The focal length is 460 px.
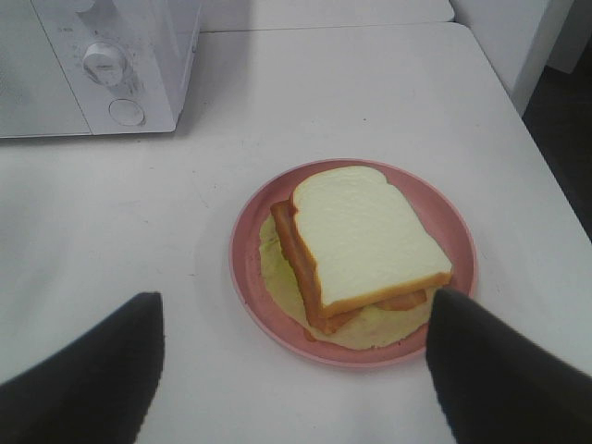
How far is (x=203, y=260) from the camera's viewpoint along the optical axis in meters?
0.426

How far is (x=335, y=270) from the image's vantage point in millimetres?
355

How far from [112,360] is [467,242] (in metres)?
0.364

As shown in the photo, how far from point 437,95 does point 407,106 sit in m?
0.046

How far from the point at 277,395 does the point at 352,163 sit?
225 millimetres

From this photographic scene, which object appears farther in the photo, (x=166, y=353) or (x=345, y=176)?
(x=345, y=176)

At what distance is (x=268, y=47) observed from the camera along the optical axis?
2.165 feet

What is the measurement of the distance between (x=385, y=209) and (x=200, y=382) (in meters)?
0.203

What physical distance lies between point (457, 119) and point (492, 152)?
0.200 feet

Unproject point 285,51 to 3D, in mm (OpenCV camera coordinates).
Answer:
(-15, -216, 654)

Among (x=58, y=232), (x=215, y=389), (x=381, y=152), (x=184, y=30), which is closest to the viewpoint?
(x=215, y=389)

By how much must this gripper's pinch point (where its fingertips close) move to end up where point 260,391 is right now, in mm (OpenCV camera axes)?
(-27, 109, 227)

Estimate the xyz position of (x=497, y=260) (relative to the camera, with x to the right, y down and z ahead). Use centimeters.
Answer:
(18.2, 5.0, 42.1)

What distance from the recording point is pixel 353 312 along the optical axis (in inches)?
13.97

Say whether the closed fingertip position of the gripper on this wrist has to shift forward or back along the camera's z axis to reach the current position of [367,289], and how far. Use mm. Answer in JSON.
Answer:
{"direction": "forward", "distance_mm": 223}

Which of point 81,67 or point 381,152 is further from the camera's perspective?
point 381,152

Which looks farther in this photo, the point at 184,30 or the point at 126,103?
the point at 184,30

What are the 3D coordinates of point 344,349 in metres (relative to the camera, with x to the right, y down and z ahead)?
(0.037, 0.111, 0.357)

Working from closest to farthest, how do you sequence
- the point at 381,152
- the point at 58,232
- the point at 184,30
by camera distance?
the point at 58,232 < the point at 381,152 < the point at 184,30

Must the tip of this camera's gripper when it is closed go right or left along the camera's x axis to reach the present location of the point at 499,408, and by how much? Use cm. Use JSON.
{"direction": "right", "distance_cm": 3.7}

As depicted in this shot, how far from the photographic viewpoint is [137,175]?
0.500 m

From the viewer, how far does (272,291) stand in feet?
1.262

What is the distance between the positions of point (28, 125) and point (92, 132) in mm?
65

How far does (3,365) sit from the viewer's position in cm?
36.6

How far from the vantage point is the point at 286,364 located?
1.184 ft

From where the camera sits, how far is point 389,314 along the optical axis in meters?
0.363

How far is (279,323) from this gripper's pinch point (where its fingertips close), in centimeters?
25.8
